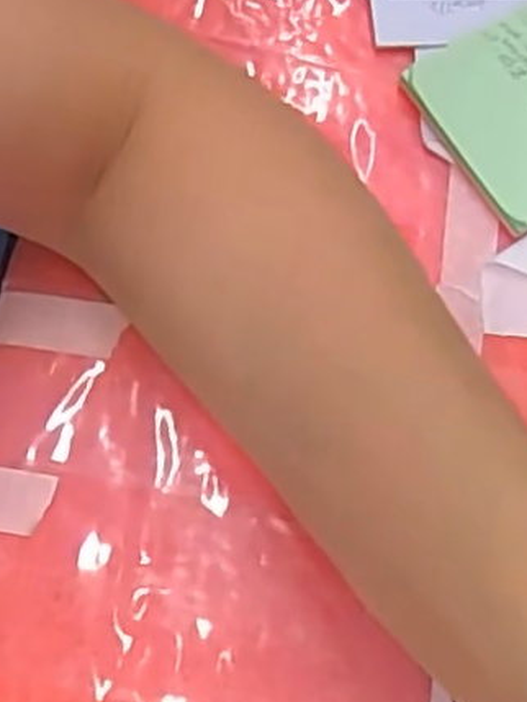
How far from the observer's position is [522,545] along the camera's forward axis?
0.687 feet

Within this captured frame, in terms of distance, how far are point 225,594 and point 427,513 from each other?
0.341 feet

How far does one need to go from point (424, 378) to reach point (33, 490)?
5.65 inches

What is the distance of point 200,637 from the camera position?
11.87 inches

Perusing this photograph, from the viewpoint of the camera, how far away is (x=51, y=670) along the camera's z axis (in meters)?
0.297

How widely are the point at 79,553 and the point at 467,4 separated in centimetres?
25.6

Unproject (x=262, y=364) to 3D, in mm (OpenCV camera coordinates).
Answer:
(0, 3, 248)

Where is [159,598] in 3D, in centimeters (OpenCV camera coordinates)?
(-3.2, 7.6, 30.5)

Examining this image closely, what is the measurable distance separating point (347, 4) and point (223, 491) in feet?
0.653

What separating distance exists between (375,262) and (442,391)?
41mm

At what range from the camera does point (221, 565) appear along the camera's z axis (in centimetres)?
31.0

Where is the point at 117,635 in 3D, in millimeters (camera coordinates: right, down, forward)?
(-44, 86, 301)

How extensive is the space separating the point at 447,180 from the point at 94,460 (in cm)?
16.2

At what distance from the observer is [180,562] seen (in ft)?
1.014

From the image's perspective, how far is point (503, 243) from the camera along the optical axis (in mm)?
343

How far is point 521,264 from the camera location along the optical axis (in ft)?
1.118

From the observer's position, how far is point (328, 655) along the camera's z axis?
0.985 feet

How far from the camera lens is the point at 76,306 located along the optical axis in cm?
33.4
